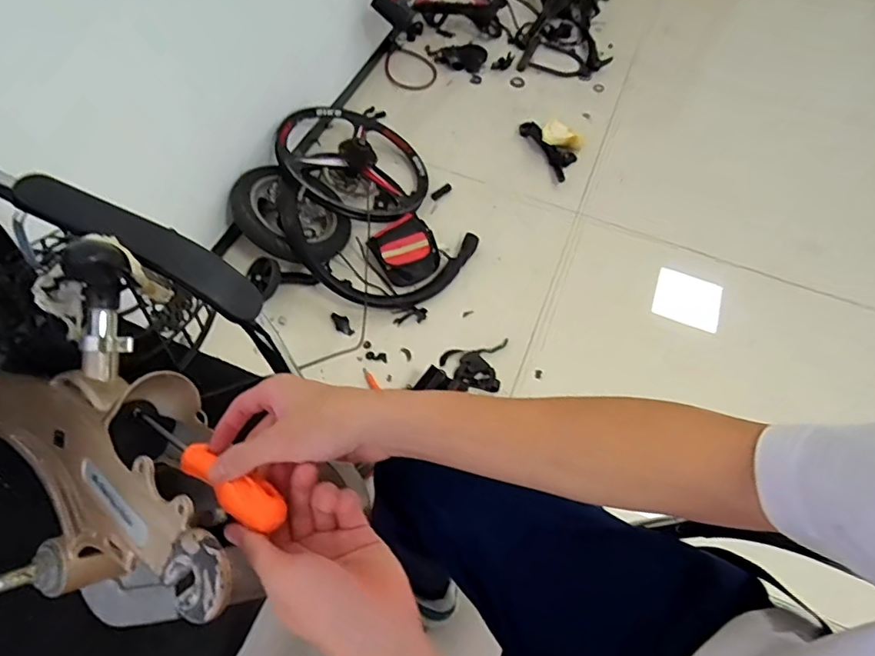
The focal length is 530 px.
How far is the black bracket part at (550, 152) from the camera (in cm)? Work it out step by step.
Endpoints: (519, 125), (565, 181)
Actual size ≈ 21.7 cm
Apparent size = sqrt((565 - 519)^2 + (181 - 125)^2) = 72 px
Distance = focal length * actual size / apparent size = 530 * 21.7 / 72 = 159.7 cm
